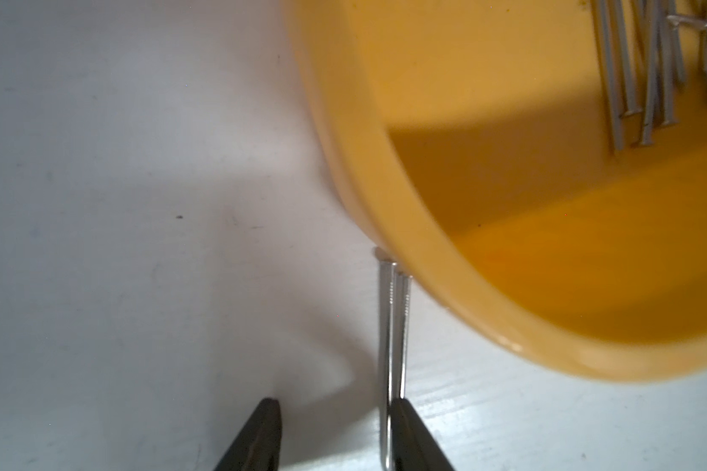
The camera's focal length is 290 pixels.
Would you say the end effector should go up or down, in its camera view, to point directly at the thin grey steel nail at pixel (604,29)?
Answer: Up.
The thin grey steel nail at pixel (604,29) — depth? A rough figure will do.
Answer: ~4 inches.
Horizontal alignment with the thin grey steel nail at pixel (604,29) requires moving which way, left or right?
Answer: Right.
